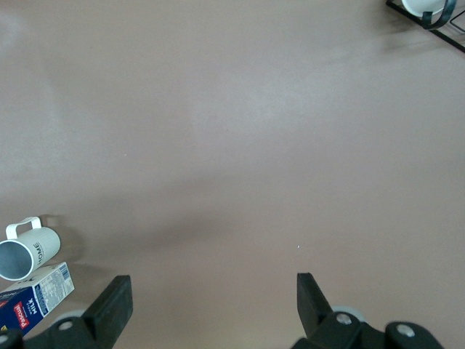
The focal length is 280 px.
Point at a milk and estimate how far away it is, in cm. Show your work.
Location: (33, 301)
Opposite edges: (24, 281), (45, 316)
Span in pixels = sqrt((45 - 24)^2 + (316 - 281)^2) = 41 px
Real span ≈ 8.1 cm
Depth = focal length * real span / span in pixels = 280 * 8.1 / 41 = 55.3 cm
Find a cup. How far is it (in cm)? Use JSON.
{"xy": [25, 250], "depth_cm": 56.3}
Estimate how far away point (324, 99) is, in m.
0.598
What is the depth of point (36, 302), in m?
0.530
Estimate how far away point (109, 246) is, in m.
0.645
